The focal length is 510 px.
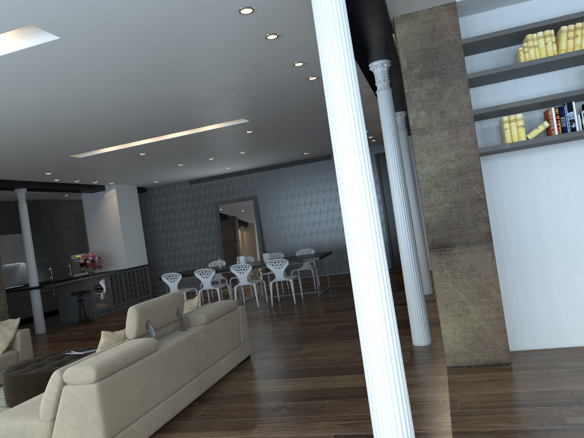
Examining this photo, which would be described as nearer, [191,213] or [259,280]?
[259,280]

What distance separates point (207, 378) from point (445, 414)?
2135 millimetres

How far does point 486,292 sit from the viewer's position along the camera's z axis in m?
4.13

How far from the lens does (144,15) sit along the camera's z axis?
3.54 meters

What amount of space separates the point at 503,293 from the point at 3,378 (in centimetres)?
484

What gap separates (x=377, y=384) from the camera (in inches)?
88.3

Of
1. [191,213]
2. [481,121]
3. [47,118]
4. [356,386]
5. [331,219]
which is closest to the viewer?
[356,386]

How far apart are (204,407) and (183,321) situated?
0.78 metres

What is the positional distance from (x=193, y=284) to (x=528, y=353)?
34.8 feet

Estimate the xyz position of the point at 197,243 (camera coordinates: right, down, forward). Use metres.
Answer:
(-2.58, 0.66, 13.74)

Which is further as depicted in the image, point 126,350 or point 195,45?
point 195,45

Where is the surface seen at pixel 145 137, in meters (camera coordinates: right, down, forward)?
(-2.18, -1.21, 7.53)

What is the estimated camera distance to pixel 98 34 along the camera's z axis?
12.3 feet

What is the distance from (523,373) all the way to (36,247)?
40.5 feet

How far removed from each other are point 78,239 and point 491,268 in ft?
41.1

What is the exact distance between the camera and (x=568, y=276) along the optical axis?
433cm

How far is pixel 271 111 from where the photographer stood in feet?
23.1

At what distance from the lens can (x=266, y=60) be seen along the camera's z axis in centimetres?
489

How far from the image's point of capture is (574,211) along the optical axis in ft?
14.1

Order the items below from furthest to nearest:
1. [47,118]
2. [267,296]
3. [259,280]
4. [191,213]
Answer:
[191,213], [267,296], [259,280], [47,118]

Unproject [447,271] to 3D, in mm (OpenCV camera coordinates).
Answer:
(1298, 434, 4209)

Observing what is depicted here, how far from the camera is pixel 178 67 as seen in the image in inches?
185

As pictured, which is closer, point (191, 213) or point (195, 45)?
point (195, 45)
